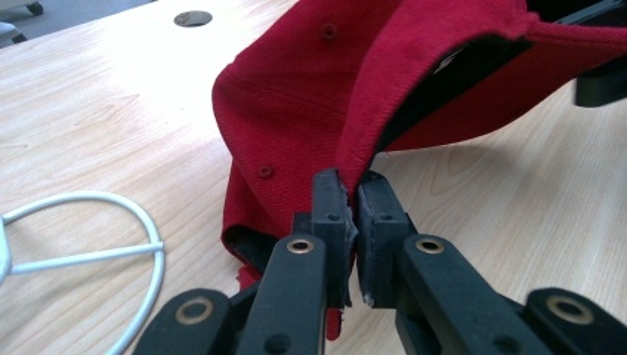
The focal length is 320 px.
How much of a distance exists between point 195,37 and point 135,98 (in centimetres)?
12.6

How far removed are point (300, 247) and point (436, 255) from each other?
0.03 meters

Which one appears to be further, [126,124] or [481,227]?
[126,124]

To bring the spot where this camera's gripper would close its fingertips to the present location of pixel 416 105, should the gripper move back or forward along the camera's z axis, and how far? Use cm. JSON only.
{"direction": "forward", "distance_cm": 1.8}

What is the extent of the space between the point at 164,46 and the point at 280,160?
29.1 cm

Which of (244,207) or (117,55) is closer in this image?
(244,207)

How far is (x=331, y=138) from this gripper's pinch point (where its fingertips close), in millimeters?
68

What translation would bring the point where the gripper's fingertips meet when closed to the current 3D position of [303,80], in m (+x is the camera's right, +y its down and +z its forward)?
(-0.015, -0.058, 0.054)

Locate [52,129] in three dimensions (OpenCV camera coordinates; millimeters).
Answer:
(-228, -42, 278)

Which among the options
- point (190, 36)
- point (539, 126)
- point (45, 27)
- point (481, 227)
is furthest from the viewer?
point (45, 27)

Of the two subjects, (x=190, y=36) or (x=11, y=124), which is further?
(x=190, y=36)

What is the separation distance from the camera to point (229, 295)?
19.1 centimetres

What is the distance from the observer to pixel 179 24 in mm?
410

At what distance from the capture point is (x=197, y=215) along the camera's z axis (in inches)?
8.91

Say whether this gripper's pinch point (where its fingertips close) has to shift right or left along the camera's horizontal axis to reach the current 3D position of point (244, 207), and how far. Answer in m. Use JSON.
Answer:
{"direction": "left", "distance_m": 0.051}

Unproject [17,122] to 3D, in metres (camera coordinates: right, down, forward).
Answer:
(-0.263, -0.049, 0.282)

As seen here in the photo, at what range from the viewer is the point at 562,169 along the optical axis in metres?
0.26

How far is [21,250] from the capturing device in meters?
0.20

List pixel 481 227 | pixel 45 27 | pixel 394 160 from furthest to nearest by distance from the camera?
pixel 45 27 > pixel 394 160 > pixel 481 227

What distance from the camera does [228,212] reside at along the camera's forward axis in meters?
0.19

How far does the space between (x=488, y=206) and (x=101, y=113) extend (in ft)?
1.12

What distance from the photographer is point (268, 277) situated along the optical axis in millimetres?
63

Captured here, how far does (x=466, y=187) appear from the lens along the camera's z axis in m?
0.25

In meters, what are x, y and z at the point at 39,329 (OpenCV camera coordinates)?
(-0.151, 0.083, 0.176)

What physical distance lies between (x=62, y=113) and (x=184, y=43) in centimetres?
15.2

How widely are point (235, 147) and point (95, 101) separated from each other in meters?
0.22

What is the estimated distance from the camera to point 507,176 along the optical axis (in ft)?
0.84
